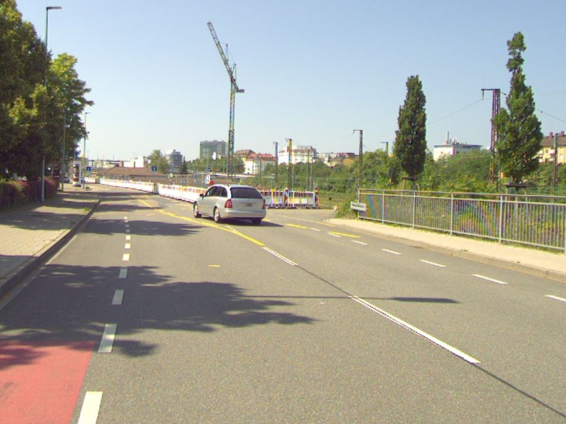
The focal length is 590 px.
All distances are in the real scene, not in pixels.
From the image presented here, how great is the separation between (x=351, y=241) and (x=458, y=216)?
5.13 meters

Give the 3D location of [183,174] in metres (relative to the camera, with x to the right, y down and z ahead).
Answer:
(-7.81, -2.83, 45.70)

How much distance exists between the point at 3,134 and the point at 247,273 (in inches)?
575

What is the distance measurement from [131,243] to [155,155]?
5419cm

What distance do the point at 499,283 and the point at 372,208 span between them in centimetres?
1540

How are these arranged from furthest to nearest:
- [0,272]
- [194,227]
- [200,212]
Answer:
[200,212]
[194,227]
[0,272]

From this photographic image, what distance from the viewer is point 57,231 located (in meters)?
13.5

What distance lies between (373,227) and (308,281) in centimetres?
1100

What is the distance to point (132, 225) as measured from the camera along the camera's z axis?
17.5 m

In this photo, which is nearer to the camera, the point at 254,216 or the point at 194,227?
the point at 194,227

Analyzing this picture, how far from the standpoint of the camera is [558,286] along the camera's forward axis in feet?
33.8

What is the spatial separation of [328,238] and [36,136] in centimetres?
1782

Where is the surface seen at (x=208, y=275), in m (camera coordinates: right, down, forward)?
(-1.13, 0.92, 8.86)

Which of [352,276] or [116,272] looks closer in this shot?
[116,272]

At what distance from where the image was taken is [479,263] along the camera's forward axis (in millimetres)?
12915

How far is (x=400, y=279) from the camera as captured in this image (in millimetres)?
10044

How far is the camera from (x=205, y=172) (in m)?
38.3

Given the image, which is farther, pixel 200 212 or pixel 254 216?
pixel 200 212

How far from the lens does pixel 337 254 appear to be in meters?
12.8

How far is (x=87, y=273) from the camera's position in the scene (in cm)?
879

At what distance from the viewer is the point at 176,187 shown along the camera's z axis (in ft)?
151

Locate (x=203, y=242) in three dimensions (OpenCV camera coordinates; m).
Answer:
(-1.88, 0.68, 13.74)

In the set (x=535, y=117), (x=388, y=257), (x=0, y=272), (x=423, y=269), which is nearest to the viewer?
(x=0, y=272)
